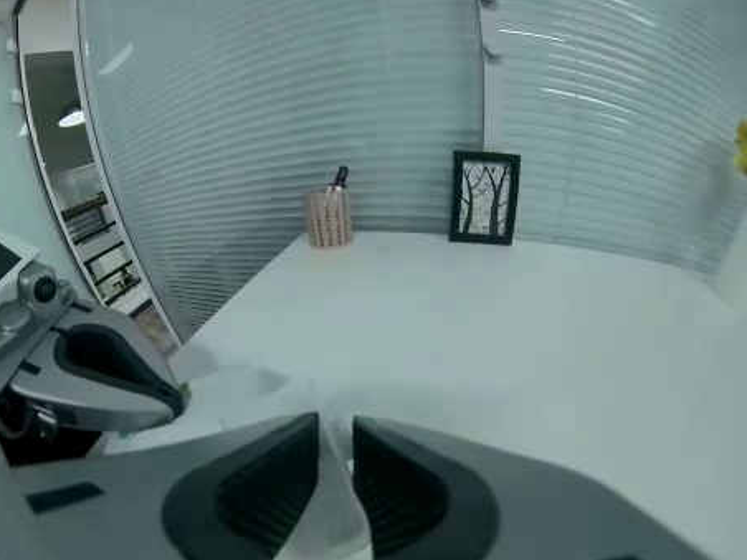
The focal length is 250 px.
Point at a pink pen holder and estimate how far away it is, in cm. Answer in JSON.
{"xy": [328, 218], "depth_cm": 40.4}
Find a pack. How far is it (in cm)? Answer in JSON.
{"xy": [228, 379], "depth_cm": 15.4}
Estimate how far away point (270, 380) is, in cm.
20.6
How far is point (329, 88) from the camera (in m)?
0.359
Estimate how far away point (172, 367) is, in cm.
22.4
